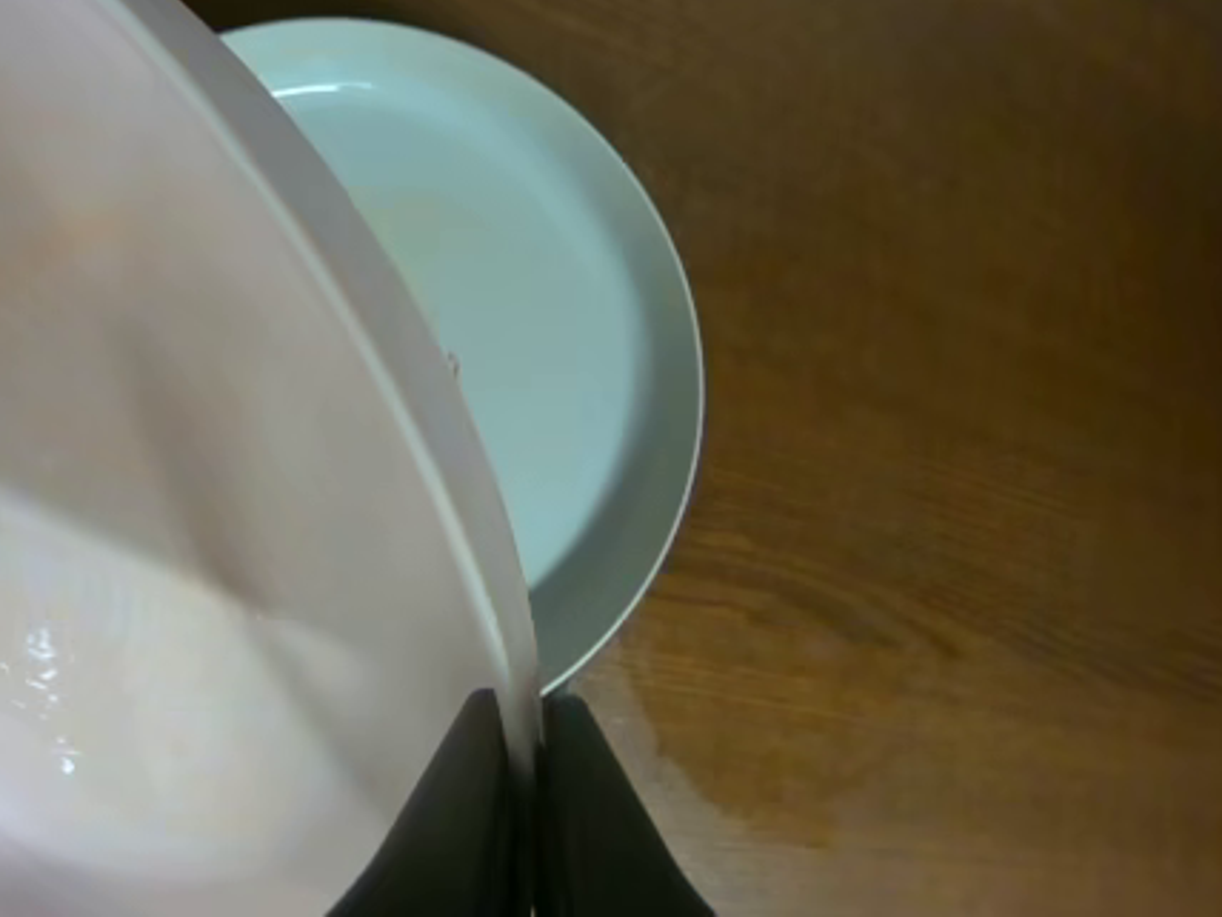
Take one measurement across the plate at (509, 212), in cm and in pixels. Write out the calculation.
Actual span ≈ 15.9 cm
Edges: (390, 26), (659, 565)
Apparent span = √((659 − 390)² + (565 − 26)²) = 602 px
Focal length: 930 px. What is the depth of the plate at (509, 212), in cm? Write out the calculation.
Distance = focal length × actual span ÷ apparent span = 930 × 15.9 ÷ 602 = 24.6 cm
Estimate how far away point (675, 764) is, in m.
0.302
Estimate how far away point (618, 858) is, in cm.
6.1
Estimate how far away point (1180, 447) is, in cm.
42.9
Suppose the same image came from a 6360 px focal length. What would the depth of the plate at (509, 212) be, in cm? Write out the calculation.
Distance = focal length × actual span ÷ apparent span = 6360 × 15.9 ÷ 602 = 168.0 cm
